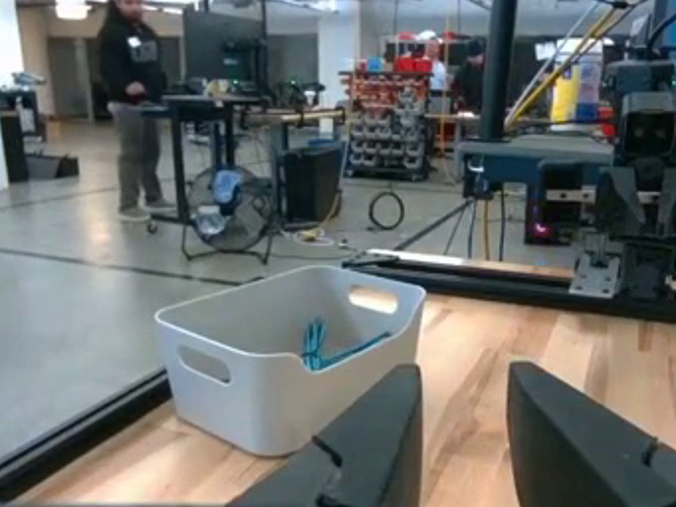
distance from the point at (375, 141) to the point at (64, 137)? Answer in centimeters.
Approximately 250.1 cm.
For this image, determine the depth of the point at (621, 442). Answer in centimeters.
Approximately 7.0 cm.
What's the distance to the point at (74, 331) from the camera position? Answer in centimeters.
Approximately 242.9 cm.
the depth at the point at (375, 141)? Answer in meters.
Approximately 4.148 m.
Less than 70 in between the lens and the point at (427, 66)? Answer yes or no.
No.
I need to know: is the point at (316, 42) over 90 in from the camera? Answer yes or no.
Yes.
